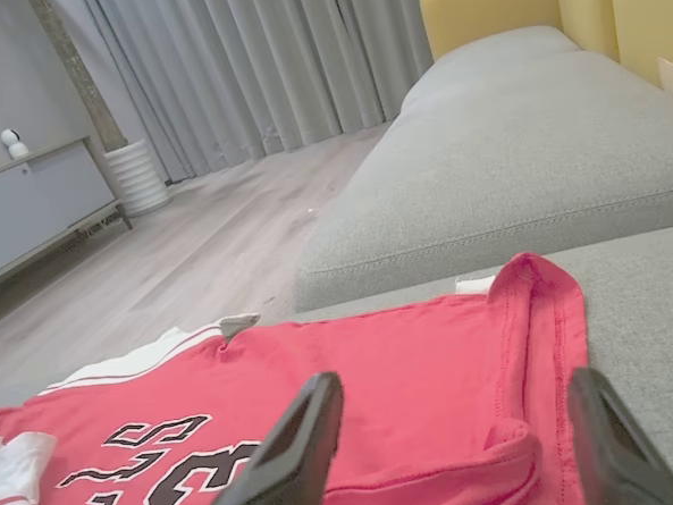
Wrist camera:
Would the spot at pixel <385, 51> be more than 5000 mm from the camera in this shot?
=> no
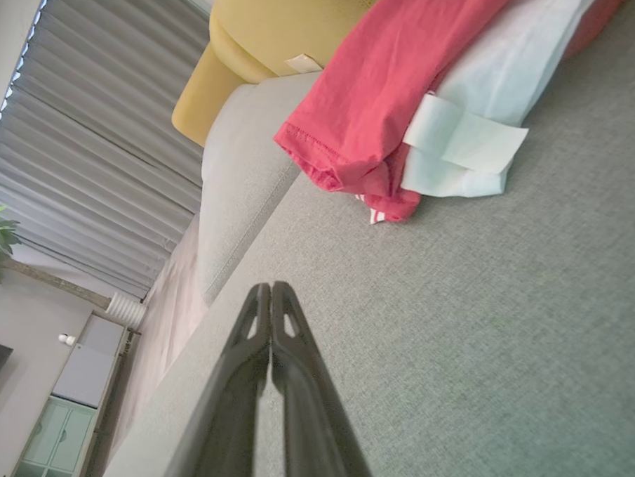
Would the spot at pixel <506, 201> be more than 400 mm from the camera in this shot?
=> no
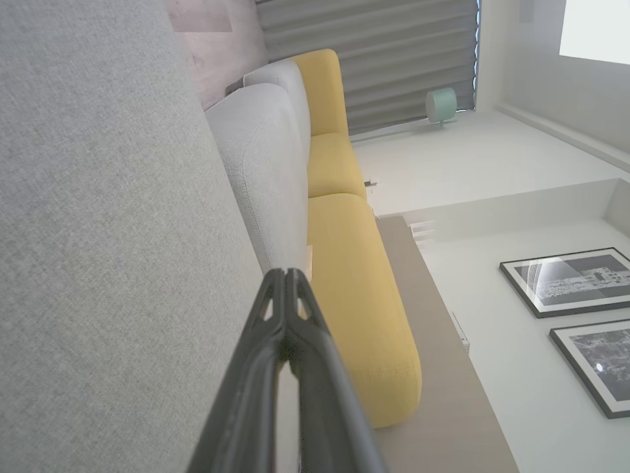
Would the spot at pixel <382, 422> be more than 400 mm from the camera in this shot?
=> yes
